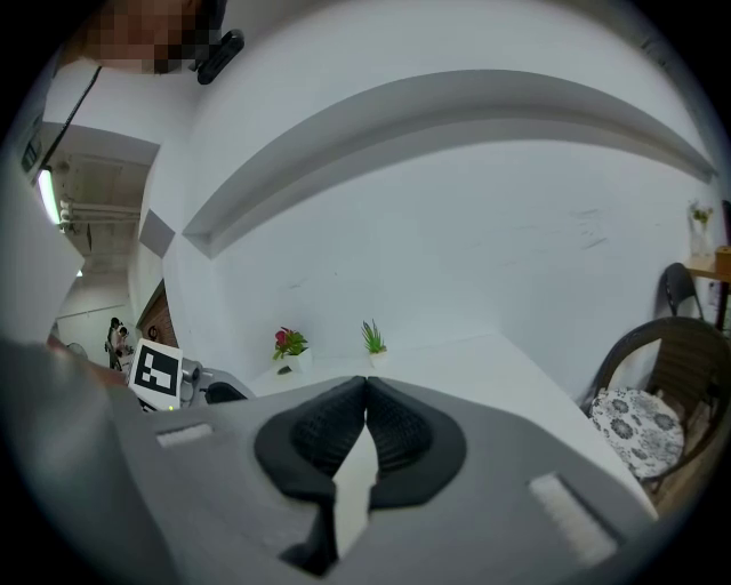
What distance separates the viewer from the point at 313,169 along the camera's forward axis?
530 mm

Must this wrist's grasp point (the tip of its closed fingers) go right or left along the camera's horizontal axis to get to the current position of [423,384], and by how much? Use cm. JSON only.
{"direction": "right", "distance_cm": 12.8}

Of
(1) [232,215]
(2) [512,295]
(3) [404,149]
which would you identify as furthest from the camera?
(1) [232,215]

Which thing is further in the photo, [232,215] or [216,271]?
[216,271]

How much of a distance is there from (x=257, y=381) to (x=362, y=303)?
18.33 inches

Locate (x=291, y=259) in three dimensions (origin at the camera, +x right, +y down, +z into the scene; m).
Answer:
(-0.275, -0.113, 0.597)

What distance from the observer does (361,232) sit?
51.2 centimetres

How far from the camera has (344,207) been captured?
0.517 meters

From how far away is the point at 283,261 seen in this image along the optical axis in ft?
1.997

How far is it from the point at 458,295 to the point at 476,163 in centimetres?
39.6

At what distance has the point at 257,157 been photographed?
423 millimetres

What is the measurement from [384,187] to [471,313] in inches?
17.74

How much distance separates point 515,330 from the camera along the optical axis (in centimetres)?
41.4

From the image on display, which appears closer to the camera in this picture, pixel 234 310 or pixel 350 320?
pixel 350 320

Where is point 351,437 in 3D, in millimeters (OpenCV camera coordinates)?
(-10, 90, 88)

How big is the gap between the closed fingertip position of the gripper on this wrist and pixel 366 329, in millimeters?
374

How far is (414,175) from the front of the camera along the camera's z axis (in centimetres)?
44.5

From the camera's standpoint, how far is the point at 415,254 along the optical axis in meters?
0.476

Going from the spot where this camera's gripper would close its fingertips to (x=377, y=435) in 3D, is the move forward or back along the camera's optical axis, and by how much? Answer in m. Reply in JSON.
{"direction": "back", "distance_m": 0.020}

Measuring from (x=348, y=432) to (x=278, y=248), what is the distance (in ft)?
2.189

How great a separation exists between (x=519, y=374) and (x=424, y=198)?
1.605 feet

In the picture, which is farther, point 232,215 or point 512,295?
point 232,215

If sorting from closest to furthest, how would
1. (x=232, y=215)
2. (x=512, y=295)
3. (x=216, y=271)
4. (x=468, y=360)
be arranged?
(x=468, y=360), (x=512, y=295), (x=232, y=215), (x=216, y=271)

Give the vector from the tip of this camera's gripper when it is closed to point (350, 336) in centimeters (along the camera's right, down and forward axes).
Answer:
(-5.0, 10.0, 45.8)

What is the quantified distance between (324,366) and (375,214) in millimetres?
512

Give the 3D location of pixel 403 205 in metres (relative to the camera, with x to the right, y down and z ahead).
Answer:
(0.107, -0.249, 0.467)

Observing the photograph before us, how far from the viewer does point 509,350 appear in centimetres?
33.5
